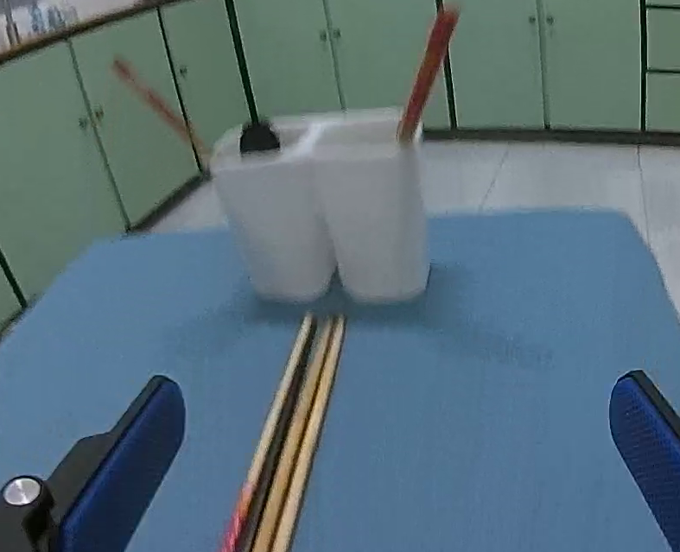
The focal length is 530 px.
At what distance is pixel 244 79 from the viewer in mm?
2253

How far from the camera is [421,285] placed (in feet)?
1.30

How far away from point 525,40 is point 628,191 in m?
0.66

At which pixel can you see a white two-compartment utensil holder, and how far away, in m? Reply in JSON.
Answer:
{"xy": [328, 211], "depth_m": 0.357}

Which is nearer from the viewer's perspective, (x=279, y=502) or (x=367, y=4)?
(x=279, y=502)

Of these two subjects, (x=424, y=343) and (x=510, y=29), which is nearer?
(x=424, y=343)

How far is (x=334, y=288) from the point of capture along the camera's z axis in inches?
16.71

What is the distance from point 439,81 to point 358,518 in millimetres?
1885

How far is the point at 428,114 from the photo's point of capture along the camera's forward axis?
6.547ft

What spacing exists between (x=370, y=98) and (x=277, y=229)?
1.82m

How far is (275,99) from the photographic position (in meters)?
2.26

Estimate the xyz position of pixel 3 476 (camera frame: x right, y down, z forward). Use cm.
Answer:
(-24.5, 14.9, 30.6)

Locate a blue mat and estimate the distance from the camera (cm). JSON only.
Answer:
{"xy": [467, 414], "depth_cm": 29.4}

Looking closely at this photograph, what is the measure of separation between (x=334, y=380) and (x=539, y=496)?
151 mm

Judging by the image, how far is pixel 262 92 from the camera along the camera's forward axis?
226.5 centimetres

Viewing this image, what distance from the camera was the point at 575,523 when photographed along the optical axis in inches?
8.58

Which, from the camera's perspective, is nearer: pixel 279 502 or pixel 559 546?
pixel 559 546

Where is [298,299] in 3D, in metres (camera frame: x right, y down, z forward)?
(-0.033, 0.019, 0.419)

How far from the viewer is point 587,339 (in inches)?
12.55
